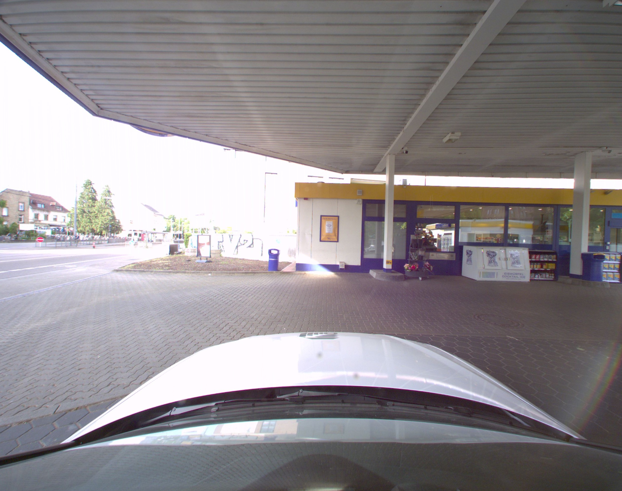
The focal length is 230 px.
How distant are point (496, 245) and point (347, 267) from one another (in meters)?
5.91

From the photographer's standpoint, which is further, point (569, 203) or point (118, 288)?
point (569, 203)

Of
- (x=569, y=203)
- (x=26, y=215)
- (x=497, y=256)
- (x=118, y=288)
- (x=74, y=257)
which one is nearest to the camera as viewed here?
(x=118, y=288)

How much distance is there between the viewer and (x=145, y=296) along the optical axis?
6347 millimetres

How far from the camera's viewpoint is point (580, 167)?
27.1 ft

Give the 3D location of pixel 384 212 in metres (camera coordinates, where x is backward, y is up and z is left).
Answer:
(-9.29, 1.25, -2.74)

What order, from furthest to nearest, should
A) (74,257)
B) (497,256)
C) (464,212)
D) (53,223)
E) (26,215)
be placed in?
(53,223), (26,215), (74,257), (464,212), (497,256)

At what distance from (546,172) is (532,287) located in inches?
266

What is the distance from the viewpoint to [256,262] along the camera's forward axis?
1382 centimetres

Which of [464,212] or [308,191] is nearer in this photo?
[308,191]

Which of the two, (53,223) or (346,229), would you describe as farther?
(53,223)

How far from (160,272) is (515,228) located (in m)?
18.9

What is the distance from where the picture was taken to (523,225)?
13.5 metres

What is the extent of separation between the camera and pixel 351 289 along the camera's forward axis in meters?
6.70

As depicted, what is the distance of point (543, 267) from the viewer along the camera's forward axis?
865 centimetres

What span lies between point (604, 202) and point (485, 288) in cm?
682

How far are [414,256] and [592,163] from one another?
27.8 feet

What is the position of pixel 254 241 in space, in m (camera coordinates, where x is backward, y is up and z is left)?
(-16.21, 0.19, 4.23)

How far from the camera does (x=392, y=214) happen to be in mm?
8371

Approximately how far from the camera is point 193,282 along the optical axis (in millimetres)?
8154

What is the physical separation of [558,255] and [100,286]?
16.8 m

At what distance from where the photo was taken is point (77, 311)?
5172 mm

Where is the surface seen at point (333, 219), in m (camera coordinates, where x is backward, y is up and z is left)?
(-9.32, 0.99, -0.73)
